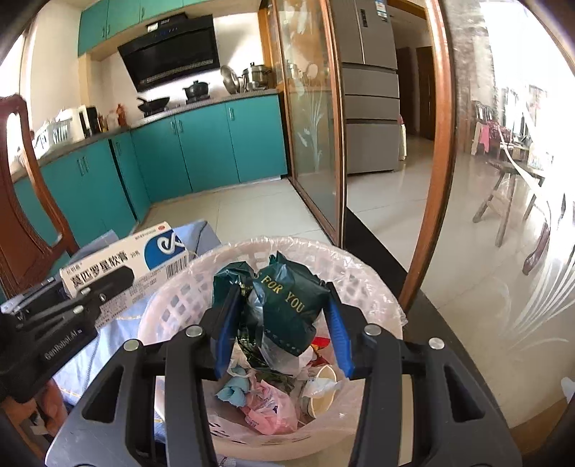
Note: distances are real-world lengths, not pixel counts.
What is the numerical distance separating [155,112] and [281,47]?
3.922ft

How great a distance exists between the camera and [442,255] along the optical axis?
1.475ft

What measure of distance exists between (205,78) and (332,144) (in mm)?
1673

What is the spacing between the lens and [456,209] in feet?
1.159

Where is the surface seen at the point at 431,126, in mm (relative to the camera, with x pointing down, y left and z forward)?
(-2079, -2880, 3269)

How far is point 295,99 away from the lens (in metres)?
1.202

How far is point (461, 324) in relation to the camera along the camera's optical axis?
0.545 metres

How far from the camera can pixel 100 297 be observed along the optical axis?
0.106 meters

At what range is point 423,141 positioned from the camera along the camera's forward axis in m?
3.272

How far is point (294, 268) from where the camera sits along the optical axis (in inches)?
4.24

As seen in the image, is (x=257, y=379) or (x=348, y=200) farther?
(x=348, y=200)

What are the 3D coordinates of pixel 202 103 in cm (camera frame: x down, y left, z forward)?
(-101.0, 63.8, 142.6)

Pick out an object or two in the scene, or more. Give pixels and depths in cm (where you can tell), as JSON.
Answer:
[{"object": "wooden chair", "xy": [21, 201]}, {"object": "basket", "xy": [172, 305], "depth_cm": 24.2}, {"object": "paper cup", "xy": [321, 405], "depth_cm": 24.9}, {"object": "crumpled dark green bag", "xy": [287, 297], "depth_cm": 9.5}, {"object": "glass sliding door", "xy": [502, 215]}]

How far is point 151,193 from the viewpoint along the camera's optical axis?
168.2 centimetres

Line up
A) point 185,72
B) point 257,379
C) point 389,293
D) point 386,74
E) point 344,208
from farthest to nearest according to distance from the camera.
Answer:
point 185,72 → point 386,74 → point 344,208 → point 257,379 → point 389,293

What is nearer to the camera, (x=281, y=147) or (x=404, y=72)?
(x=281, y=147)

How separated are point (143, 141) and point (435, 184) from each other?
1932 mm

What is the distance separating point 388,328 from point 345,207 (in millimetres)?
766
